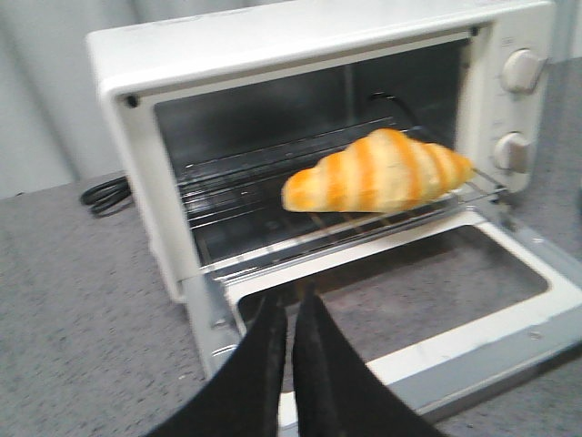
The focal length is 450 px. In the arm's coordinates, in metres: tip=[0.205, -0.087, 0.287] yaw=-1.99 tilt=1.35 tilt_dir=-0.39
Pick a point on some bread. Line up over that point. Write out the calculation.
Bread: pixel (388, 172)
Spot straight below the gripper: below the image
Offset right in the image ≈ 0.068 m
Offset up in the image ≈ 0.206 m
Image right, in the arm's axes = (cos(yaw), sin(yaw)) = (cos(-1.99), sin(-1.99)) = (-0.407, -0.913)
Image up, in the arm's axes = (-sin(yaw), cos(yaw)) = (0.913, -0.407)
Move = offset right * image right + offset up * image up = 0.068 * (-0.407, -0.913) + 0.206 * (0.913, -0.407) = (0.160, -0.146) m
New position = tip + move = (0.205, -0.087) + (0.160, -0.146) = (0.365, -0.233) m
Distance to move = sqrt(0.160^2 + (-0.146)^2) = 0.217 m
Lined up already (within 0.02 m)? 0.217 >= 0.02, so no
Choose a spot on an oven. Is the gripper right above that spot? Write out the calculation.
Oven: pixel (449, 295)
Spot straight below the gripper: below the image
Offset right in the image ≈ 0.119 m
Offset up in the image ≈ 0.185 m
Image right, in the arm's axes = (cos(yaw), sin(yaw)) = (cos(-1.99), sin(-1.99)) = (-0.407, -0.913)
Image up, in the arm's axes = (-sin(yaw), cos(yaw)) = (0.913, -0.407)
Move = offset right * image right + offset up * image up = 0.119 * (-0.407, -0.913) + 0.185 * (0.913, -0.407) = (0.120, -0.184) m
New position = tip + move = (0.205, -0.087) + (0.120, -0.184) = (0.325, -0.271) m
Distance to move = sqrt(0.120^2 + (-0.184)^2) = 0.220 m
Lined up (within 0.02 m)? 0.220 >= 0.02, so no
